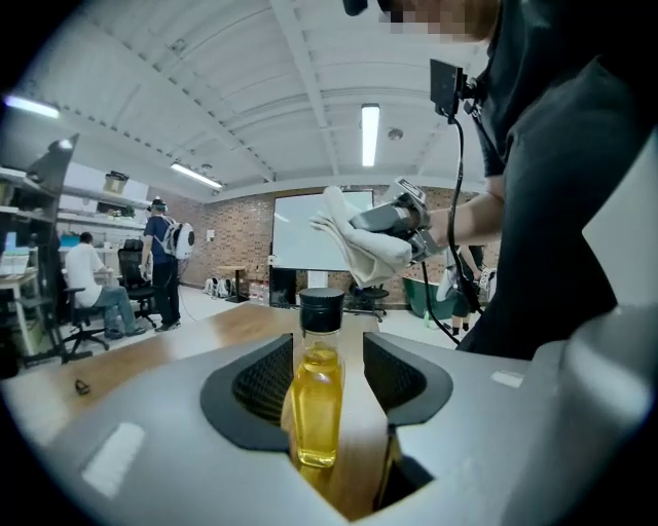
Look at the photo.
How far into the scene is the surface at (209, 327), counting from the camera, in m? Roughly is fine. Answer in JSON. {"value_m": 0.39}
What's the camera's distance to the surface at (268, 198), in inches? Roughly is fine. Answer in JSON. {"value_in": 131}
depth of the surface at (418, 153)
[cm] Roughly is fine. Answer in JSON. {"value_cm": 234}
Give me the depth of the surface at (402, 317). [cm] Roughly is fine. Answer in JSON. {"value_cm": 244}
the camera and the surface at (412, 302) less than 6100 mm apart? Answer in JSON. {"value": true}
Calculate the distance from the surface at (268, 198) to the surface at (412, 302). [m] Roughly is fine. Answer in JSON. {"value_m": 3.70}
